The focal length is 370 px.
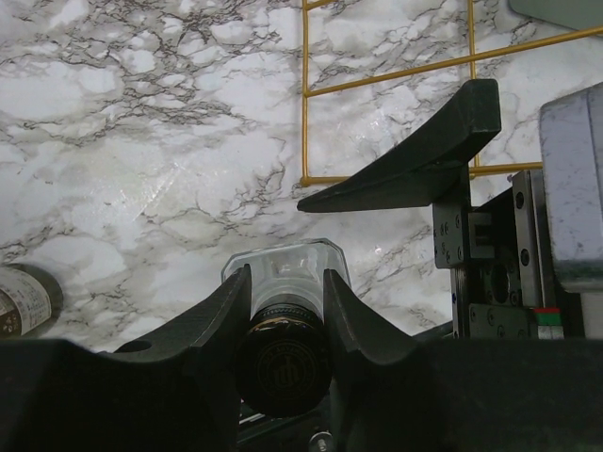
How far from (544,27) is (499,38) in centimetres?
6.0

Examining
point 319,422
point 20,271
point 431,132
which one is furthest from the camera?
point 319,422

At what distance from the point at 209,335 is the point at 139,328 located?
32.3 centimetres

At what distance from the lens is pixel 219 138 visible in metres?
0.368

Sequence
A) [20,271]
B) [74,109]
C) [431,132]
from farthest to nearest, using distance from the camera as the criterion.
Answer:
1. [74,109]
2. [20,271]
3. [431,132]

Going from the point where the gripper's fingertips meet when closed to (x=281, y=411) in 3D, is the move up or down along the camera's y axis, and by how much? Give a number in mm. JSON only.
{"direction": "down", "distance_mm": 35}

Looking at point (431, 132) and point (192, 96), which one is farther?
point (192, 96)

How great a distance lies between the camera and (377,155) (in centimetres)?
40.1

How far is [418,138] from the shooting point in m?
0.158

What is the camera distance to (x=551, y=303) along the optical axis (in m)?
0.113

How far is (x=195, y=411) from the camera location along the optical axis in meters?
0.077

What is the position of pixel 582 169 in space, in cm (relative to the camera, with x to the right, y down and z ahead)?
(5.4, -1.2, 7.0)

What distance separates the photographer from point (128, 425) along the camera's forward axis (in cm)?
5.5

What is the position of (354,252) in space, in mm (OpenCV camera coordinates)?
(55, 24, 404)

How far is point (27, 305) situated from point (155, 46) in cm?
25.5

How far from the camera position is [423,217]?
41.6cm

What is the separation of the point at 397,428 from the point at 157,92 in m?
0.375

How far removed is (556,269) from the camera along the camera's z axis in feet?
0.240

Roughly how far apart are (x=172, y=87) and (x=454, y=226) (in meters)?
0.301

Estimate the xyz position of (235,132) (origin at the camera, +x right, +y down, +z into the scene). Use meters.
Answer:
(-0.070, -0.099, 0.371)

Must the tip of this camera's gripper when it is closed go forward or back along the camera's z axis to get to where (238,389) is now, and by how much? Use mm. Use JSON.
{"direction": "back", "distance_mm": 40}

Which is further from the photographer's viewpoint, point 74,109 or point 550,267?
point 74,109

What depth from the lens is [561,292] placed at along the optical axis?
0.113 m

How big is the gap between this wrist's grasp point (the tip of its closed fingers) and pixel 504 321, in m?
0.081

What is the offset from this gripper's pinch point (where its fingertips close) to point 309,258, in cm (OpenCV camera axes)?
(0.9, -0.5, 3.9)

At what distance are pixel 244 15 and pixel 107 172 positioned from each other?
205mm

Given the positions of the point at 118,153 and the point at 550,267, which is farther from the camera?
the point at 118,153
